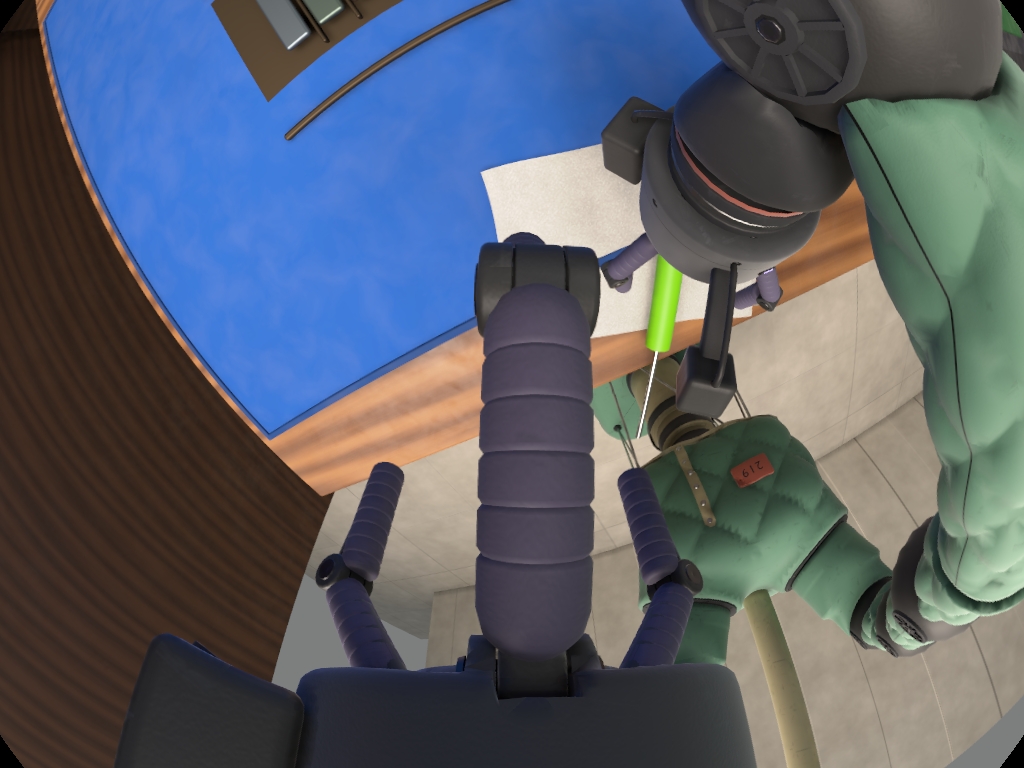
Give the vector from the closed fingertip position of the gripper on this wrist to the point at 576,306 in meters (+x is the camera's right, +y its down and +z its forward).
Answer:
(0.007, -0.022, -0.086)

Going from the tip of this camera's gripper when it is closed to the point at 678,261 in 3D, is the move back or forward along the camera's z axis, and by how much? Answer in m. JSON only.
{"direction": "forward", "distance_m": 0.029}

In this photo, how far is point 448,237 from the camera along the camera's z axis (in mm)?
318

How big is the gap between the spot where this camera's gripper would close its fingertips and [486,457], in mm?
90

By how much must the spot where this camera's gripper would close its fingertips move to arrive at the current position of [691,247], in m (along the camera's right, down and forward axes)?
(0.073, -0.069, 0.004)

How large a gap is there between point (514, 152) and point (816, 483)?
59.9 cm

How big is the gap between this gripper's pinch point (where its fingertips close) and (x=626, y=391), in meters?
1.025

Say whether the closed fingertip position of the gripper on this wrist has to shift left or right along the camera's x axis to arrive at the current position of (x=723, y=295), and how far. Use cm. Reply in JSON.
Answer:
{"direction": "right", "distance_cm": 9.1}

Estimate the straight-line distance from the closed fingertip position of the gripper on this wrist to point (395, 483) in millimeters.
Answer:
52

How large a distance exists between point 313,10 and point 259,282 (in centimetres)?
28.5

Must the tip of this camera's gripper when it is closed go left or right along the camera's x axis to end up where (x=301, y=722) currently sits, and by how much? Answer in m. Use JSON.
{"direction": "left", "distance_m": 0.027}

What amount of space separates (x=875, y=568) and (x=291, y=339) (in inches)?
34.20

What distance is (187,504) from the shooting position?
74.9 cm

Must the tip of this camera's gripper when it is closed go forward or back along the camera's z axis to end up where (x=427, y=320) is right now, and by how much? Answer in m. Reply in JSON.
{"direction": "forward", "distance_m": 0.235}

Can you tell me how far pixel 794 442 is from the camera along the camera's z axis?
0.506m

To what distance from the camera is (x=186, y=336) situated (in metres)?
0.363

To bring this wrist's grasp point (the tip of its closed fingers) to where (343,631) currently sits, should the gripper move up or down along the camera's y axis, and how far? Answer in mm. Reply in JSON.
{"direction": "down", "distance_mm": 55}

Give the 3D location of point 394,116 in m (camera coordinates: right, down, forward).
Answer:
(-0.101, -0.229, 0.253)

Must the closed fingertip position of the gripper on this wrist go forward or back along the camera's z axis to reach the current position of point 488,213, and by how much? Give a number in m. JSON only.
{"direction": "forward", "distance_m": 0.176}

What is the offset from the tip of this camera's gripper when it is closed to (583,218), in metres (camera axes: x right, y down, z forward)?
(0.063, -0.160, 0.178)
